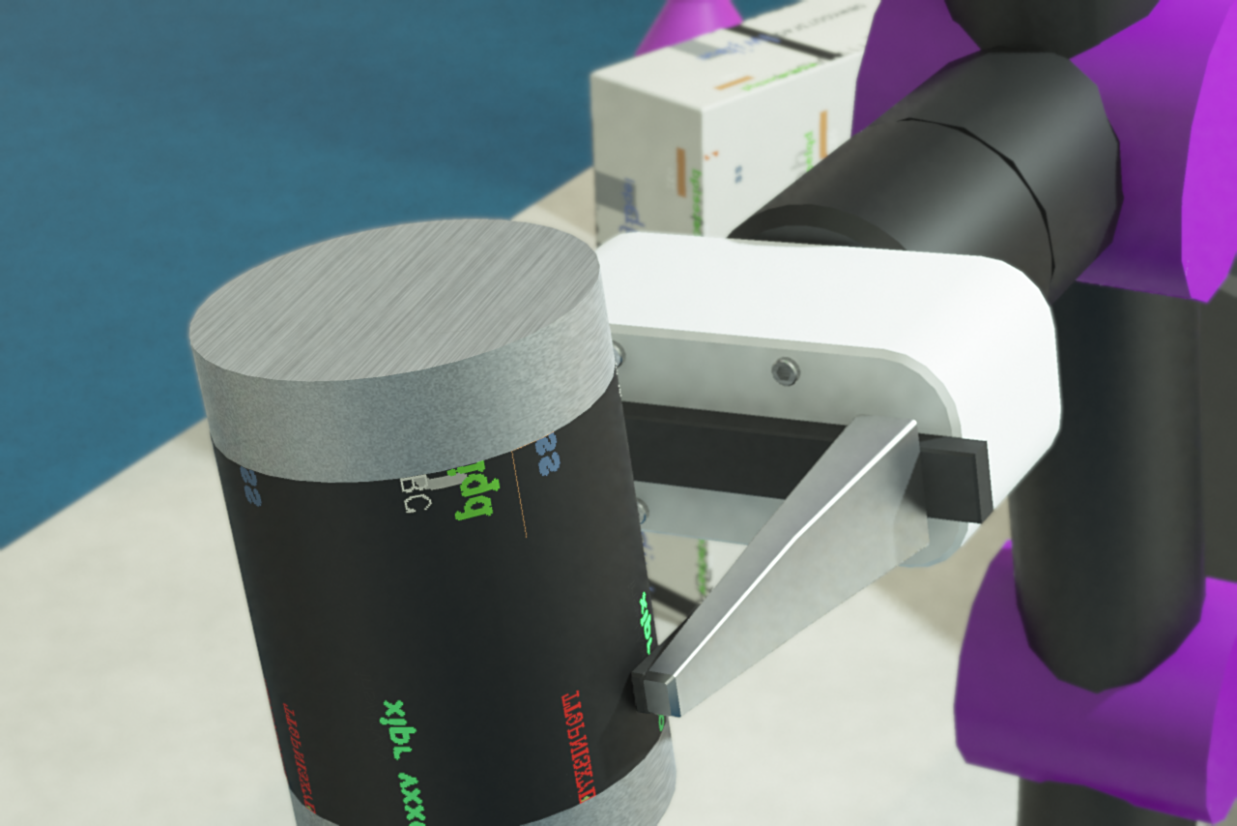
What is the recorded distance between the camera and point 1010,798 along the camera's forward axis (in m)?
0.950

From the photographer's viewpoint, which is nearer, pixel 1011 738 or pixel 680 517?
pixel 680 517

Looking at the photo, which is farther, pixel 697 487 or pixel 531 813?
pixel 697 487

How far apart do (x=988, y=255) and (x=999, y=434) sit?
0.057 metres

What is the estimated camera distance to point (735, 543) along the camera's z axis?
482 mm

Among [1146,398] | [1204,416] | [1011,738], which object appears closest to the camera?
[1146,398]

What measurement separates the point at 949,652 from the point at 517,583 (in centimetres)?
67.6

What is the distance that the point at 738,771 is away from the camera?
970 millimetres

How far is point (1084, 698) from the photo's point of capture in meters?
0.755

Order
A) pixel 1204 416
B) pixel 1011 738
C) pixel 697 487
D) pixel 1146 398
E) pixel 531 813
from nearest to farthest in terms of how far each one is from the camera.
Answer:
pixel 531 813, pixel 697 487, pixel 1146 398, pixel 1011 738, pixel 1204 416

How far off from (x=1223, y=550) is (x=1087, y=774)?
0.206 meters

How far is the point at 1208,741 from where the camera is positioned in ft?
2.434

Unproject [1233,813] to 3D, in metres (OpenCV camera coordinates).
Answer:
(0.210, 0.137, 0.938)

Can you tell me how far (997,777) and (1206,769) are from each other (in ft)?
0.728

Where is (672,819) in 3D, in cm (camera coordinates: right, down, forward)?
(1.8, 14.0, 94.4)

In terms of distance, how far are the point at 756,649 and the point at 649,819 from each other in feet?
0.099

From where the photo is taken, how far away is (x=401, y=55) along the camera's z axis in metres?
3.840

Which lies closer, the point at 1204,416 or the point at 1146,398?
the point at 1146,398

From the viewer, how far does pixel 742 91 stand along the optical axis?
38.30 inches

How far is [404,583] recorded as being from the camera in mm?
376

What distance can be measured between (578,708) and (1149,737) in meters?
0.391

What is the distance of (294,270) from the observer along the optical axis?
40.5 centimetres

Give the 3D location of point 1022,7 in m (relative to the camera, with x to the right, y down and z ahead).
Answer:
(0.083, -0.083, 0.565)
